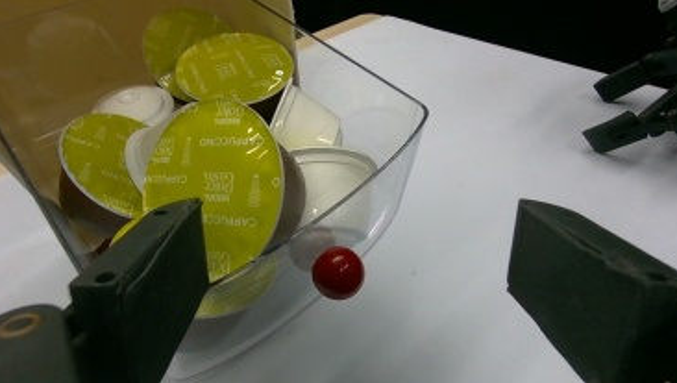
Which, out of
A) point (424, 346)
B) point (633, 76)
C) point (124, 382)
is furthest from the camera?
point (633, 76)

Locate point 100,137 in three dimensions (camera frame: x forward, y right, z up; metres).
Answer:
(0.153, -0.092, 0.021)

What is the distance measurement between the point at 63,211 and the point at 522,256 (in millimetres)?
159

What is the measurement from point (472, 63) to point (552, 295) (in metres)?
0.469

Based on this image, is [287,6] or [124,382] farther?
[287,6]

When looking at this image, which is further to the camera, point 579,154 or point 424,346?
point 579,154

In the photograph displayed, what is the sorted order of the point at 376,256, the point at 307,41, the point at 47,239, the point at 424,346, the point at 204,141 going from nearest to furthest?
the point at 204,141, the point at 307,41, the point at 424,346, the point at 376,256, the point at 47,239

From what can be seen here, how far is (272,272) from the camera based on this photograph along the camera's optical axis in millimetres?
118

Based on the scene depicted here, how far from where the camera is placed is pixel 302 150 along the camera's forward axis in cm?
14.3

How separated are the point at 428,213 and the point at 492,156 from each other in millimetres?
95

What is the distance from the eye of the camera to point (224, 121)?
0.393ft

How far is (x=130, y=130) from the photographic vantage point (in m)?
0.164

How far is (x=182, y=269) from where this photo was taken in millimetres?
81

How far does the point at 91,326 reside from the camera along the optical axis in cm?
6.2

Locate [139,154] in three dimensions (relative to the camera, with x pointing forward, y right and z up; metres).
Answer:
(0.152, -0.076, 0.014)

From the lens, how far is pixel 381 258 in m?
0.282

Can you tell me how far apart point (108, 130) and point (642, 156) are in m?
0.395

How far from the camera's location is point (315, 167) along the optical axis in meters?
0.143

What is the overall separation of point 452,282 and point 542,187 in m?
0.123

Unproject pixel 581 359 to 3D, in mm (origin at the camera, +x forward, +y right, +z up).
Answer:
(76, 46, -32)

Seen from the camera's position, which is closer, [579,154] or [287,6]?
[287,6]

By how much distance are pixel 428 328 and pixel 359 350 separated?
0.043m

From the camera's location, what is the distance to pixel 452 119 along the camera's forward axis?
409 millimetres
